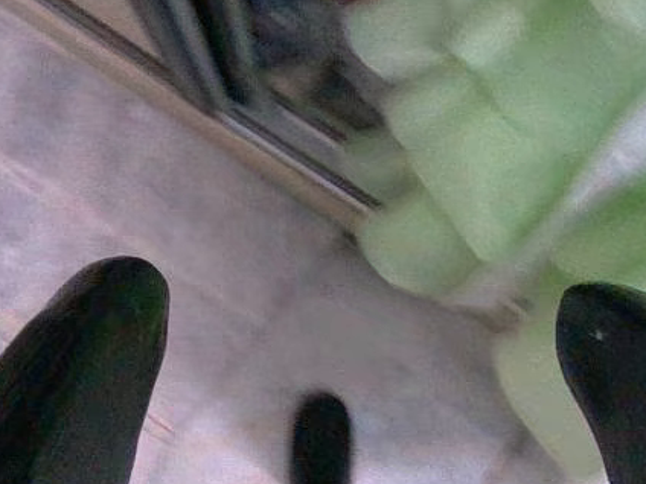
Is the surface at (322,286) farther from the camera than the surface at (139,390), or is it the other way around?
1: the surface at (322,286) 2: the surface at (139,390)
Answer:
1
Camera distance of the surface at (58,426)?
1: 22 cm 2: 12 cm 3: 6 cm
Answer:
3
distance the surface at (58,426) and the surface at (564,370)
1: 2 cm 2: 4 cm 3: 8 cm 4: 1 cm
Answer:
3
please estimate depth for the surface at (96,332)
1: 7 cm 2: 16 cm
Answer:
1
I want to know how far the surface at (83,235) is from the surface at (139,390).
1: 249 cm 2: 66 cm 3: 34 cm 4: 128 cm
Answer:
2
